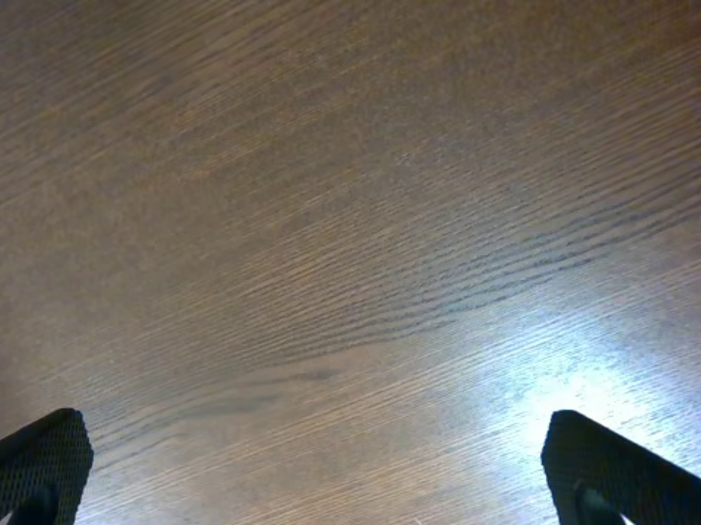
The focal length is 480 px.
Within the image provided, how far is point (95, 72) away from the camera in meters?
0.238

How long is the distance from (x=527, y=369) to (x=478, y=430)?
0.155ft

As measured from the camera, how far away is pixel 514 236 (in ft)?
0.865

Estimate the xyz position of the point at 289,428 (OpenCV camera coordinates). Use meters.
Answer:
(-0.037, 0.101, 0.285)

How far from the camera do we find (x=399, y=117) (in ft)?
0.814

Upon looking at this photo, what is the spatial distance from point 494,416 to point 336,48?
225 millimetres

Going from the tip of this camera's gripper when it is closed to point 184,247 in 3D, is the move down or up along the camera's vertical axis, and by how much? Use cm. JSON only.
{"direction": "up", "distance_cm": 4.3}

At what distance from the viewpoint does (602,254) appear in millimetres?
267

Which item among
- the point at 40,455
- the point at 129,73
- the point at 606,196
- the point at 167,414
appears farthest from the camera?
the point at 167,414

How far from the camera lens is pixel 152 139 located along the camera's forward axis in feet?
0.809

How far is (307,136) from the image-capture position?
0.249 meters

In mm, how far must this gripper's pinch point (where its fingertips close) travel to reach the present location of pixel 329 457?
214

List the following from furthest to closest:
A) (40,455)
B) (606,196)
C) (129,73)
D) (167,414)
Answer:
(167,414), (606,196), (129,73), (40,455)

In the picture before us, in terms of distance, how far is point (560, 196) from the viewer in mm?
260

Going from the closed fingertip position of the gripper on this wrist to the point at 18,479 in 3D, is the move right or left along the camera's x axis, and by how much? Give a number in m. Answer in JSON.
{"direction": "left", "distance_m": 0.044}

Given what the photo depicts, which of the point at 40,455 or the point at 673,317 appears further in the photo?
the point at 673,317

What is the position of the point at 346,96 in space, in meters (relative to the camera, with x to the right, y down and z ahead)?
(-0.002, -0.086, 0.245)

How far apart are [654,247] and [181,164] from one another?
0.851 feet

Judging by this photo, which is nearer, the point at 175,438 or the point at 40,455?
the point at 40,455

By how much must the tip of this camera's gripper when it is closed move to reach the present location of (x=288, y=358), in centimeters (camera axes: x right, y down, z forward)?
(-2.9, 2.1, 18.1)

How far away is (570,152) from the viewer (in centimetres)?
25.5

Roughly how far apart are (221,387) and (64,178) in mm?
148

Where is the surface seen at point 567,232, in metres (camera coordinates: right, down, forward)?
(0.116, -0.016, 0.264)

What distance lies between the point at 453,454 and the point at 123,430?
8.01 inches

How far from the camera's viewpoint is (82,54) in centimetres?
23.6

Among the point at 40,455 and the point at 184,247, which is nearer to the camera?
the point at 40,455

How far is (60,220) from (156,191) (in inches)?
2.34
